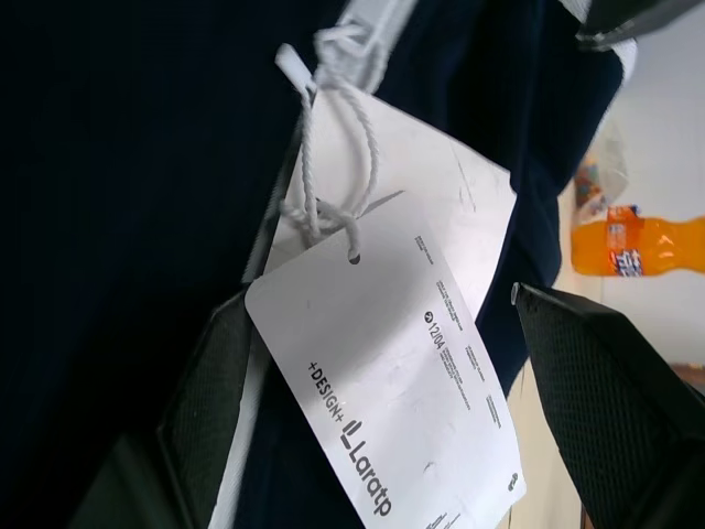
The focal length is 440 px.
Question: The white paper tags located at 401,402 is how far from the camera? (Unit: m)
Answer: 0.107 m.

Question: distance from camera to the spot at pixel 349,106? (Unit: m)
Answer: 0.111 m.

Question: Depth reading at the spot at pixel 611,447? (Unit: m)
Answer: 0.066 m.

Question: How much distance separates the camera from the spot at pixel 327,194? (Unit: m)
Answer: 0.106 m.

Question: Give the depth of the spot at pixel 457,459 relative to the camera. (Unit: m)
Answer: 0.117 m.

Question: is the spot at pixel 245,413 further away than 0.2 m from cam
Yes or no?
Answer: No.

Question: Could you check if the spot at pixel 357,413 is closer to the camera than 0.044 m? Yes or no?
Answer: No.

